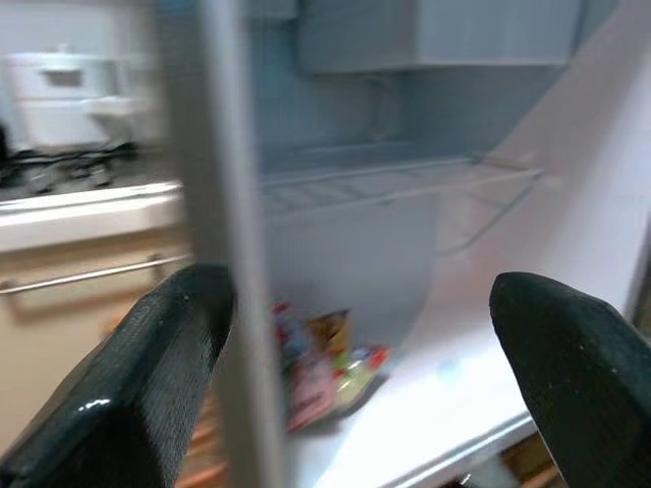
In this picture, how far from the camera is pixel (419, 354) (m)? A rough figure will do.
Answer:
Roughly 0.44 m
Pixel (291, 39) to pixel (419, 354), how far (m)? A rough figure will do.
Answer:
Roughly 0.39 m
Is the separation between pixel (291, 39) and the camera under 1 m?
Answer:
Yes
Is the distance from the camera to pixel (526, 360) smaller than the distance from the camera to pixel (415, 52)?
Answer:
Yes
